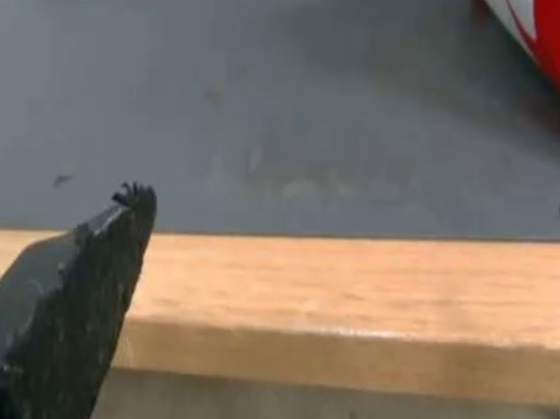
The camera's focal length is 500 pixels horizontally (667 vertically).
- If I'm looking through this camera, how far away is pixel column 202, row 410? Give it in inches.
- 44.9 in
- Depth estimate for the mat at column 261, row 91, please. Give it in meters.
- 0.351 m
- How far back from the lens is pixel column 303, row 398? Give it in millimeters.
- 1123 mm
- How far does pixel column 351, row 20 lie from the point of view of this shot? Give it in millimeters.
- 432 mm
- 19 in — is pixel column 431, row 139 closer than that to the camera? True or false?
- true
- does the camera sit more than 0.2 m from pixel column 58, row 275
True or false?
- false
